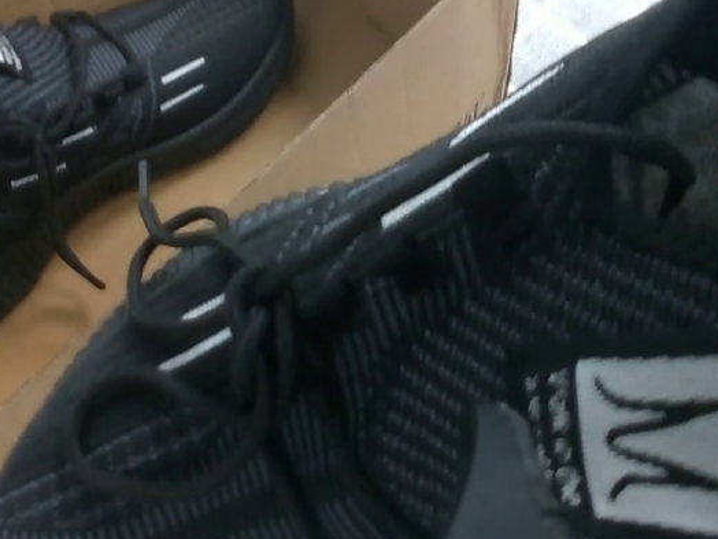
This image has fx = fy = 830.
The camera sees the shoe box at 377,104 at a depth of 33.9 centimetres.
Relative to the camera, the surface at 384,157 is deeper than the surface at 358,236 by 21.1 centimetres.
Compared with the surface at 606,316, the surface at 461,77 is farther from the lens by 24.7 centimetres.
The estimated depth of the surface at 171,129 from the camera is 42.5 centimetres.
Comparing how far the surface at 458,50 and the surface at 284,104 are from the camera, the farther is the surface at 284,104.
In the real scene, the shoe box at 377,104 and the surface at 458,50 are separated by 5.2 centimetres, point to point.
